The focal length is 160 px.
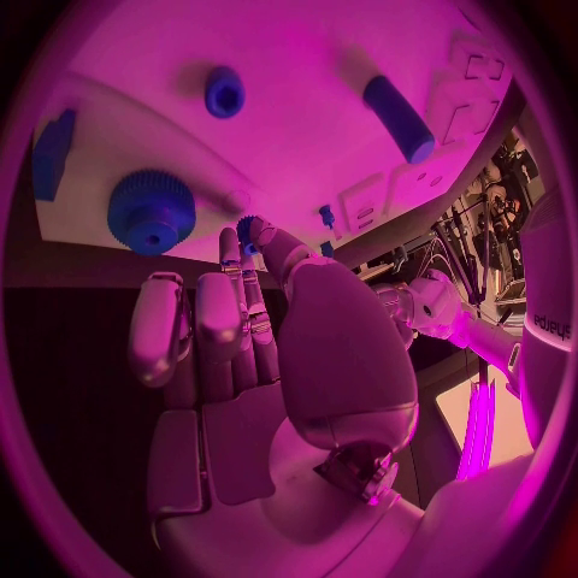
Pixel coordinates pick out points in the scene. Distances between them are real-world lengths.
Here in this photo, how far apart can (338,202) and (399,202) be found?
0.378 ft

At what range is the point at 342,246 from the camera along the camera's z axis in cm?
32.4

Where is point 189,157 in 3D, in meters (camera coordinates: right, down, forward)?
(-0.051, -0.057, 0.069)

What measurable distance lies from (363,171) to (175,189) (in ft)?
0.484

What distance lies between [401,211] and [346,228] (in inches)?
4.46

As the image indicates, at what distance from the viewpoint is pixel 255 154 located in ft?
0.268

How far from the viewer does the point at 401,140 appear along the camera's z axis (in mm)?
49

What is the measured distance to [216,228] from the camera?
0.442 ft

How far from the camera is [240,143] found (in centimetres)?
7.2

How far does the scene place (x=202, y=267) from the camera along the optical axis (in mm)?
199

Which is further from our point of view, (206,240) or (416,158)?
(206,240)

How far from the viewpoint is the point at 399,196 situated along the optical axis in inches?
6.84

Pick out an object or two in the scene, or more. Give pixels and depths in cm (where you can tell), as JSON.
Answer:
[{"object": "larger gear", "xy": [152, 208], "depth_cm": 6.7}, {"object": "small blue gear", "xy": [246, 228]}]

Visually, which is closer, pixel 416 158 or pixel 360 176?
pixel 416 158

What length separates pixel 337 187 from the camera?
0.138 m

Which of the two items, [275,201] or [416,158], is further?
[275,201]

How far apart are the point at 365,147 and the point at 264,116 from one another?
0.260 ft

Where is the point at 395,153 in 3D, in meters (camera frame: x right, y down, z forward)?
(0.100, -0.097, 0.107)
